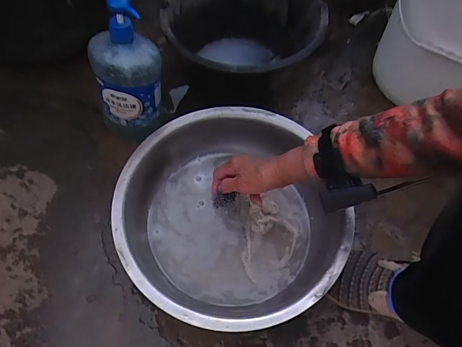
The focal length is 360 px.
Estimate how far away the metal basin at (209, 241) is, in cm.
58.8
